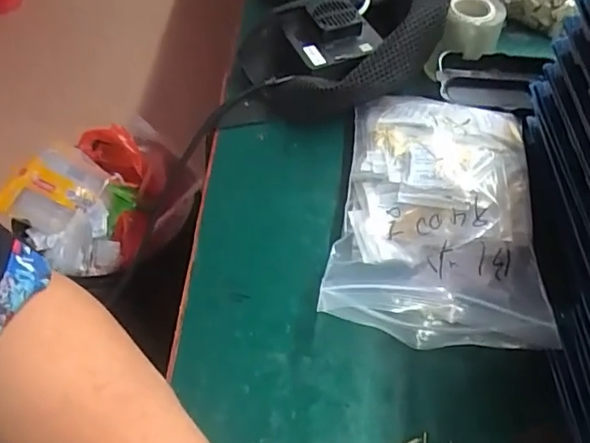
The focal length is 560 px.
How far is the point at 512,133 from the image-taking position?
435 mm

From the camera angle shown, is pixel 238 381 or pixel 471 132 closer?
pixel 238 381

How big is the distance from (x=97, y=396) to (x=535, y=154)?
373 millimetres

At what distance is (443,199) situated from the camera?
0.37 m

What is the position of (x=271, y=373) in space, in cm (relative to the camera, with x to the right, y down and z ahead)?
(-1.4, 9.4, 34.8)

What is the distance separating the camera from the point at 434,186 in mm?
378

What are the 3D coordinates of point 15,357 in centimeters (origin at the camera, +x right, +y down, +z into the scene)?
(-15.6, 7.6, 31.5)

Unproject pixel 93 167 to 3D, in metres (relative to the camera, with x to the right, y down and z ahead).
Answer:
(-0.369, -0.100, 1.026)

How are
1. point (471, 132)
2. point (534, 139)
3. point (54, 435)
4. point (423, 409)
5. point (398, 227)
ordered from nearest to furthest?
point (54, 435), point (423, 409), point (398, 227), point (471, 132), point (534, 139)

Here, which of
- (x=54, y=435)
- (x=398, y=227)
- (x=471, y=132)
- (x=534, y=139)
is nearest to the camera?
(x=54, y=435)

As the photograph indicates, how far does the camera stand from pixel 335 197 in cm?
43.3

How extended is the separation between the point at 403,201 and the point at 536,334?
0.12m

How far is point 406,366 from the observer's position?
0.34m

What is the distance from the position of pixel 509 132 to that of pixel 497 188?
3.05 inches

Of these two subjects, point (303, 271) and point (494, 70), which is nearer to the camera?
point (303, 271)

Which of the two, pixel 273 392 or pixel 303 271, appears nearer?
pixel 273 392

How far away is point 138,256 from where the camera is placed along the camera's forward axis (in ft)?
3.01

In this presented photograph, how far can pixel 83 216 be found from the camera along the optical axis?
96.9 centimetres

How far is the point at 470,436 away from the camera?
0.32 meters

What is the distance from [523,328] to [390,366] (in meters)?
0.08

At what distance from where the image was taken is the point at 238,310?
0.38m

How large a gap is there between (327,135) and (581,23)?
0.674 feet
